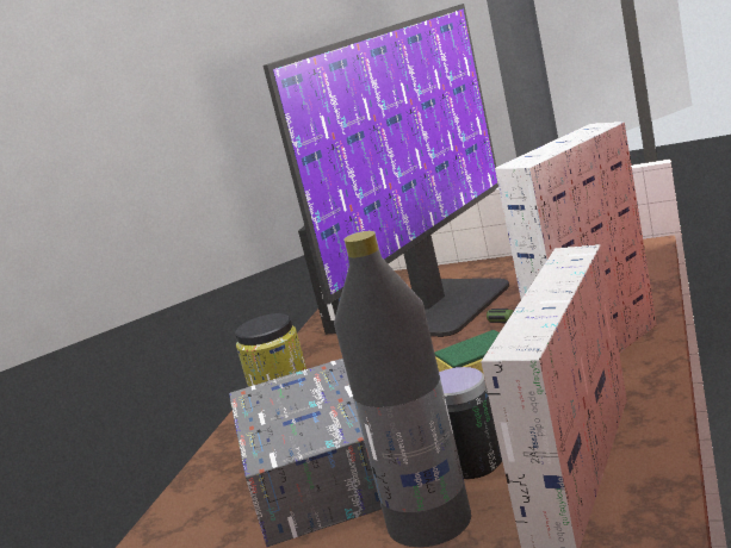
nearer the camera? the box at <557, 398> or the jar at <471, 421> The box
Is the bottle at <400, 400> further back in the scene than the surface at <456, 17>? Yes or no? No
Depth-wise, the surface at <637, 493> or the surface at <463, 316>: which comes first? The surface at <637, 493>
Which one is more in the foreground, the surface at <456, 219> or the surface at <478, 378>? The surface at <478, 378>
